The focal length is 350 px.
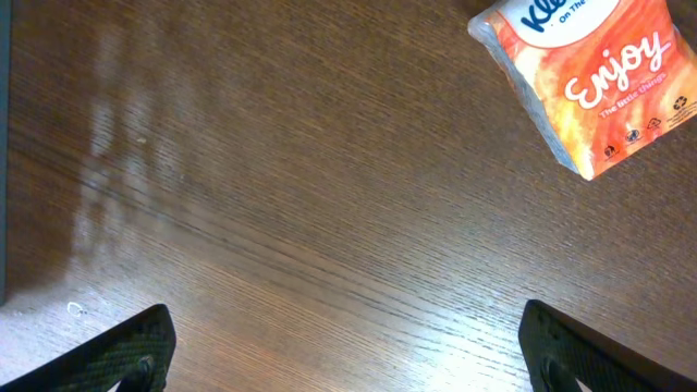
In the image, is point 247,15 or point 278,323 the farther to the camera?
point 278,323

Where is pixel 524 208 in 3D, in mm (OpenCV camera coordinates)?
(85, 6, 171)

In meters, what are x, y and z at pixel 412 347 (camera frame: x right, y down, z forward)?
(0.037, 0.089, 0.209)

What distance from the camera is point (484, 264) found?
0.603 feet

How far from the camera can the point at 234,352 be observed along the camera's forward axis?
0.758ft

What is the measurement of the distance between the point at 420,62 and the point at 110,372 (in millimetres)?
150

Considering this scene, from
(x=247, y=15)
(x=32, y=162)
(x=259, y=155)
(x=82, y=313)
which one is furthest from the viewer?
(x=82, y=313)

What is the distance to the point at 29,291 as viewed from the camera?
0.24m

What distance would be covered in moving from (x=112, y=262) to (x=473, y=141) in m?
0.22

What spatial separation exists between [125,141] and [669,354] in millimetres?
312

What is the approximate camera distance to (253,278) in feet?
0.68

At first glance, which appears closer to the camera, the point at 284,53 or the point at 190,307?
the point at 284,53

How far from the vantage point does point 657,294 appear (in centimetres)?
17.6

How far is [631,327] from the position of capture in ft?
0.60

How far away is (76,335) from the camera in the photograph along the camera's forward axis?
24.8 centimetres

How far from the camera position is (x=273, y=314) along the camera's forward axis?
21.5 cm

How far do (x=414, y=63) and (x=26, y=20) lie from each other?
191 mm

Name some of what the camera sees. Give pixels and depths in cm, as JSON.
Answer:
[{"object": "orange-and-white tissue pack", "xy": [595, 75], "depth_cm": 11.7}]
